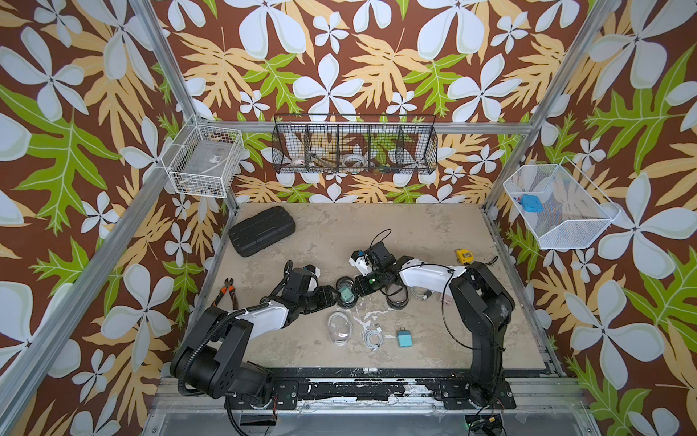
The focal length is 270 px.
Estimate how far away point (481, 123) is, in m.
0.949
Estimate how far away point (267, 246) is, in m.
1.084
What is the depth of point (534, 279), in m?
0.983
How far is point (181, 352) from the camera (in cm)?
44.9
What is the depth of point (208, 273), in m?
1.065
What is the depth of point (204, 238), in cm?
103.5
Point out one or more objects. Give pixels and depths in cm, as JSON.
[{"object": "black hard plastic case", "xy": [248, 235], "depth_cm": 104.4}, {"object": "blue object in basket", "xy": [530, 202], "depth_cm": 87.5}, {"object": "white mesh basket", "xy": [575, 213], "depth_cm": 78.1}, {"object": "white wire basket", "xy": [206, 161], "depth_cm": 87.1}, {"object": "white usb cable", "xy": [366, 337], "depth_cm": 85.6}, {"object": "yellow tape measure", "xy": [465, 256], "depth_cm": 103.7}]
